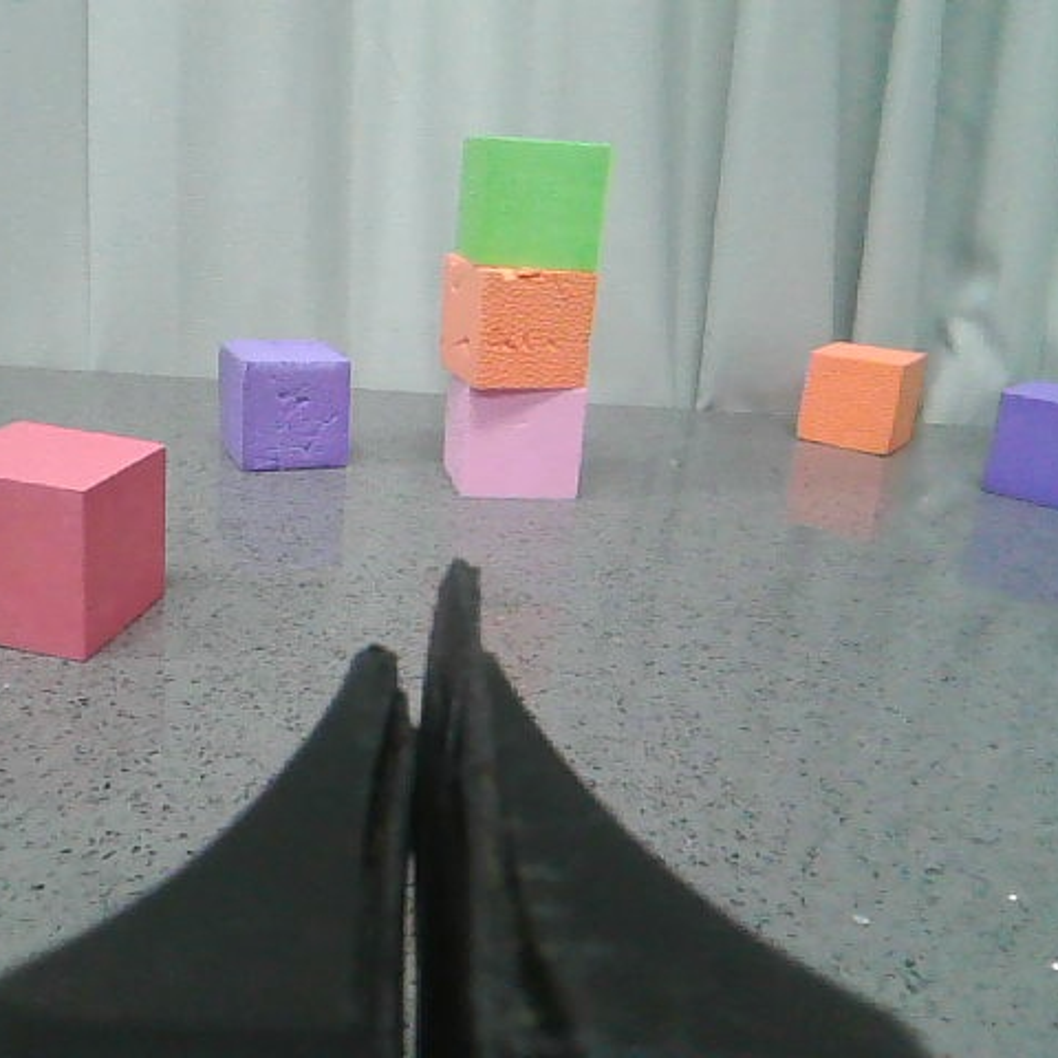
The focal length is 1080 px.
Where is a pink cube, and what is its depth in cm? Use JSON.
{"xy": [40, 516], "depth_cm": 35.0}
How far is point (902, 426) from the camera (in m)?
0.717
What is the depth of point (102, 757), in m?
0.309
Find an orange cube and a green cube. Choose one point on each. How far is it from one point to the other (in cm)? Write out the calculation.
Orange cube: at (862, 391), depth ≈ 70.0 cm
Green cube: at (530, 192), depth ≈ 51.6 cm
Gap across the image ≈ 24.4 cm
Depth gap = 70.0 - 51.6 = 18.4 cm
Distance = √(gap across the image² + depth gap²) = √(24.4² + 18.4²) = 30.6 cm
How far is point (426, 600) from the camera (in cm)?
42.9
